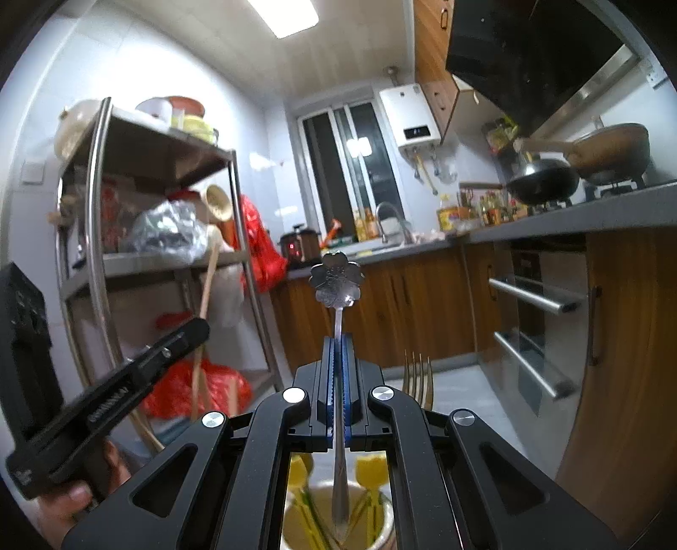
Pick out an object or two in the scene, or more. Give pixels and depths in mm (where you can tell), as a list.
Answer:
- silver flower-headed spoon (337, 279): 133 mm
- steel shelf rack (97, 237)
- gold fork (417, 377)

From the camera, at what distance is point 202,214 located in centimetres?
83.2

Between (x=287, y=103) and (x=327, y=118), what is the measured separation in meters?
0.41

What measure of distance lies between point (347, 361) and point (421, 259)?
138.4 centimetres

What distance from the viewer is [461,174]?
5.554 ft

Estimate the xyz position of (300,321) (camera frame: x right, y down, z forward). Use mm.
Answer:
(-242, 263, 1617)

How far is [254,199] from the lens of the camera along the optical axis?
66.36 inches

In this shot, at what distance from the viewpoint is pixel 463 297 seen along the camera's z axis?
1.36 meters

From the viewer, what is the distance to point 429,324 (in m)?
1.43

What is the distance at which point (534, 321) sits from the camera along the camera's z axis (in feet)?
1.89

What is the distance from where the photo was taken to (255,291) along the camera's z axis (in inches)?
33.72

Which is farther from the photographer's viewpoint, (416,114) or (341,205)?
(341,205)

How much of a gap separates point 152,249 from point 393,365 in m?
1.40

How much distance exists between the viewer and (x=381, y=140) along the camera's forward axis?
2028mm

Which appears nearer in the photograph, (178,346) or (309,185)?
(178,346)

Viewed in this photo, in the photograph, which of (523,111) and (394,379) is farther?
(394,379)

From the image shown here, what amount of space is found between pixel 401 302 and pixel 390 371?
17.16 inches

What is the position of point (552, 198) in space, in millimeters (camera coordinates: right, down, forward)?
(795, -305, 694)
